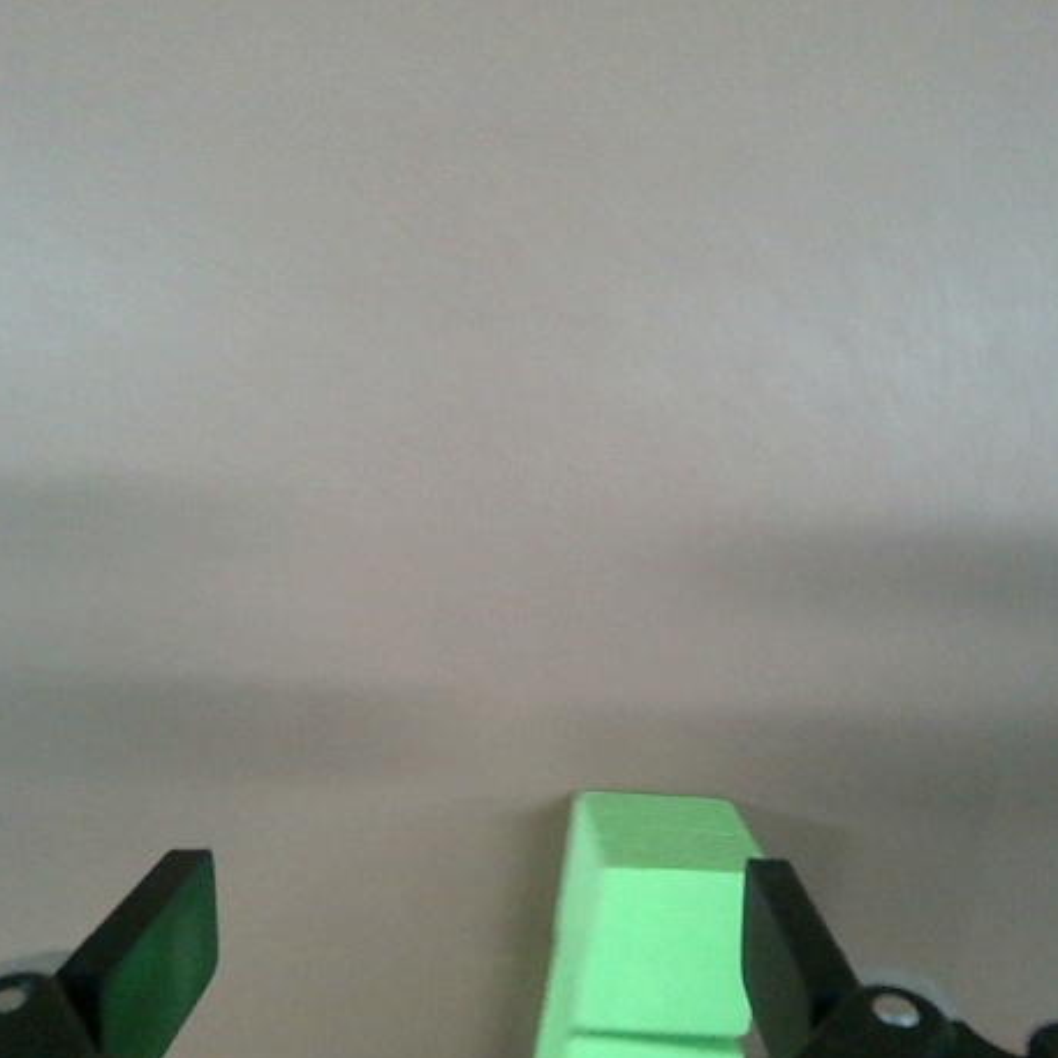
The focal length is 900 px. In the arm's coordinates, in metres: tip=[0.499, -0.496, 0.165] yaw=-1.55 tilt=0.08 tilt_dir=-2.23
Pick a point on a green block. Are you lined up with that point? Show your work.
Green block: at (656, 864)
Going straight down, the gripper lands at: (482, 669)
Gap right in the picture ≈ 0.055 m
Gap up in the picture ≈ -0.051 m
Picture right, in the arm's axes = (cos(yaw), sin(yaw)) = (cos(-1.55), sin(-1.55)) = (0.021, -1.000)
Picture up, in the arm's axes = (-sin(yaw), cos(yaw)) = (1.000, 0.021)
Move = gap right × picture right + gap up × picture up = 0.055 × (0.021, -1.000) + (-0.051) × (1.000, 0.021) = (-0.050, -0.056) m
Target = tip + move = (0.499, -0.496) + (-0.050, -0.056) = (0.449, -0.552) m
Length of the move = √((-0.050)² + (-0.056)²) = 0.075 m
Lined up (within 0.02 m)? 0.075 ≥ 0.02, so no
